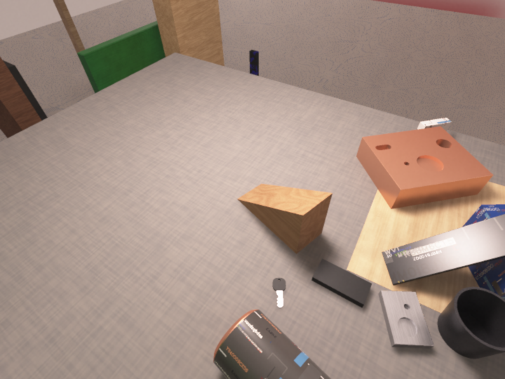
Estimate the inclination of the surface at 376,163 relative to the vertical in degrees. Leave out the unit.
1
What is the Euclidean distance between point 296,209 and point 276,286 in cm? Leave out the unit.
11.2
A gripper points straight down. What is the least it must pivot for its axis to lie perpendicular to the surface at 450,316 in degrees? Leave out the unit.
84
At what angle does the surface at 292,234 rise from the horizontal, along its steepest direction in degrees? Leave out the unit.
90
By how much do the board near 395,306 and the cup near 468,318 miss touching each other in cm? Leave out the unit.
1.7
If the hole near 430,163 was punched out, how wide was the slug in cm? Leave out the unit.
4.3
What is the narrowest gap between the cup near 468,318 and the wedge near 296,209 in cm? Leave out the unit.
18.0
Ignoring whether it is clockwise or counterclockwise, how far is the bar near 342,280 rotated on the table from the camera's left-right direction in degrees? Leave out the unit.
33
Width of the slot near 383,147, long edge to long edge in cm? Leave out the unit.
1.3
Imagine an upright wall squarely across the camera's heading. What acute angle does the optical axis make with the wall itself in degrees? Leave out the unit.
43
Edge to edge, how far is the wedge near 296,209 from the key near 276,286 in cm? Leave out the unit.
4.7
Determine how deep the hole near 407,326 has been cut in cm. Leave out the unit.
0.4
